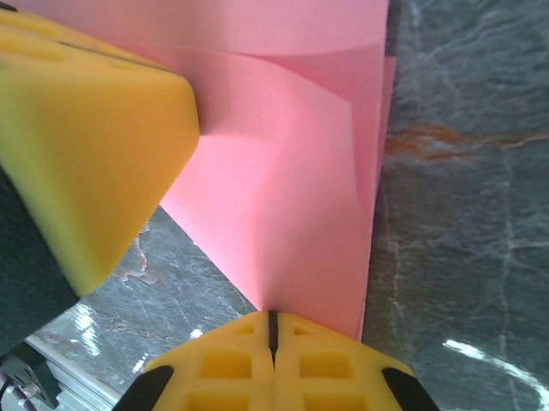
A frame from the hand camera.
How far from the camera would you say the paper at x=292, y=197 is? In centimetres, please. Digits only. 6.9
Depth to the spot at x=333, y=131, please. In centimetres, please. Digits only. 5.9
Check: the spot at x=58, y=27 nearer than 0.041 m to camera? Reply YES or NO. NO.
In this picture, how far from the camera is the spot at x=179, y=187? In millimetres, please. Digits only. 85
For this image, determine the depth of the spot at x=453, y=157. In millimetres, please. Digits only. 52
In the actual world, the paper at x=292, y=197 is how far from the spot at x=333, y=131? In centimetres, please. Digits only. 1.7
